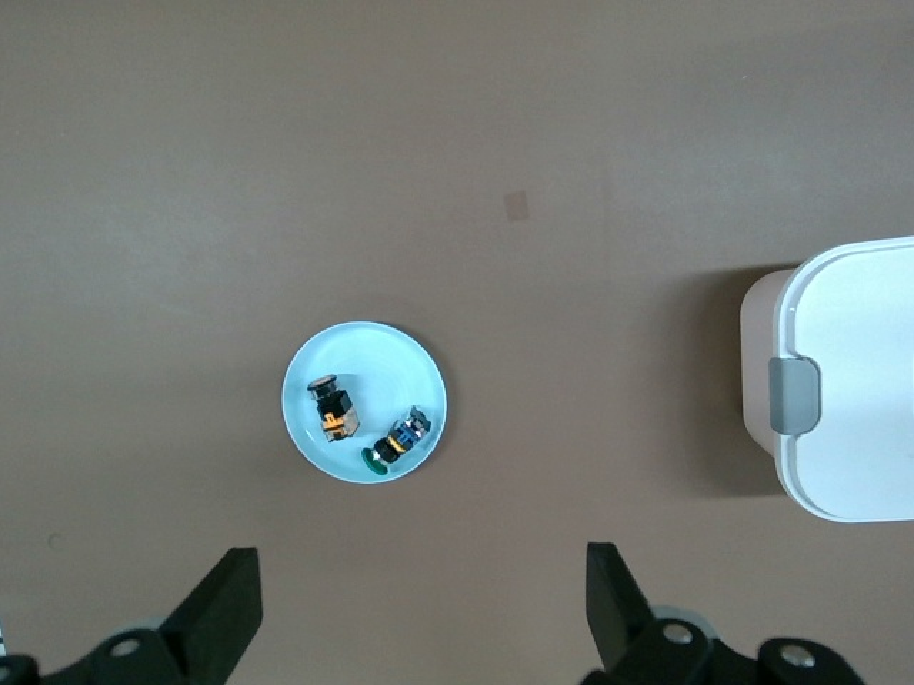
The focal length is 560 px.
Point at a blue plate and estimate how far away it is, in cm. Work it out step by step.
Position in the image: (389, 374)
Edge pixels: (305, 343), (421, 459)
Span in pixels = sqrt((421 - 305)^2 + (459 - 343)^2) = 164 px
Real span ≈ 18.3 cm
Distance = focal length * real span / span in pixels = 560 * 18.3 / 164 = 62.5 cm
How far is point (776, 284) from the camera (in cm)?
49.1
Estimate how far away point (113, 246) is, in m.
0.626
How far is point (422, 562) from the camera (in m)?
0.658
